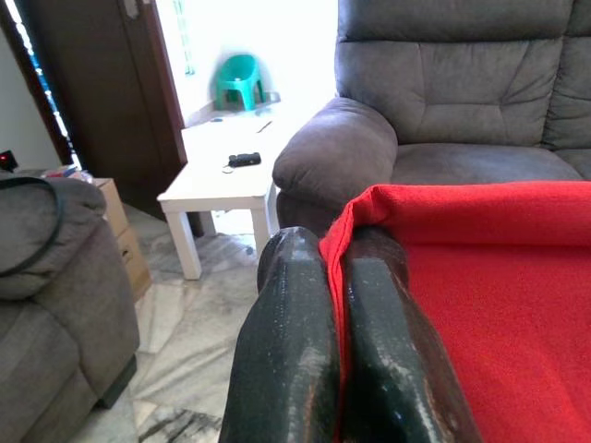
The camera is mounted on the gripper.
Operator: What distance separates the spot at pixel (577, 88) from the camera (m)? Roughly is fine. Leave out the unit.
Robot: 1.09
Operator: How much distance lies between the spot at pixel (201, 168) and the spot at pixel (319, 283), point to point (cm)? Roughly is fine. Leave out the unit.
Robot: 135
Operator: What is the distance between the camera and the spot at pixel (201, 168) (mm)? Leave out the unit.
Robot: 1351
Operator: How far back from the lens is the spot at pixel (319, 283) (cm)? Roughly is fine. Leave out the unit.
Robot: 6
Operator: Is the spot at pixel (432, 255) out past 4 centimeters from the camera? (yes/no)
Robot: Yes.
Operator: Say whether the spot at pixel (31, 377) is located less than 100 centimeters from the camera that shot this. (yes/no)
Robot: Yes.
